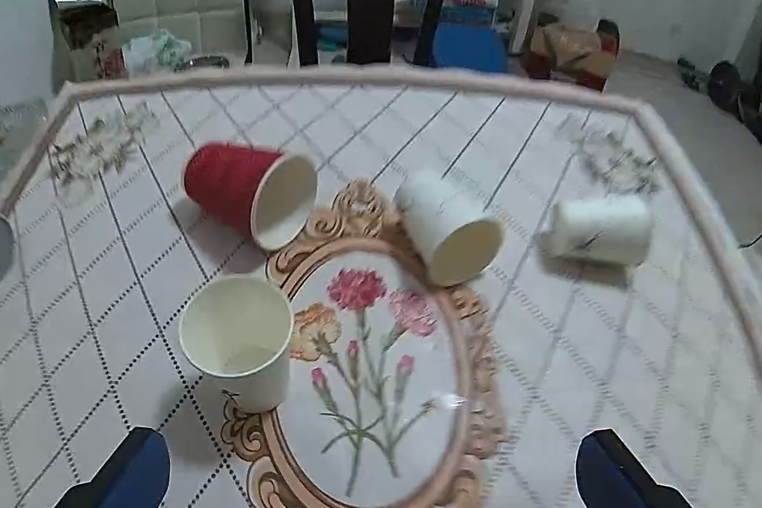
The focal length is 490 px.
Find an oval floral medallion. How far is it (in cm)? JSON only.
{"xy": [364, 479], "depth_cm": 33.8}
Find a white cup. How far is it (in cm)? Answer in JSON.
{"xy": [236, 327], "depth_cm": 32.9}
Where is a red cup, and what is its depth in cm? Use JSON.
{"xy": [262, 194], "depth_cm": 40.7}
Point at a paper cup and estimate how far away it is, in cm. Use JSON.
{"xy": [448, 227], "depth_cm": 39.3}
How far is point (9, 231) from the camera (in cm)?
40.6
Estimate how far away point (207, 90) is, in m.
0.603
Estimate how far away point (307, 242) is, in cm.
45.8
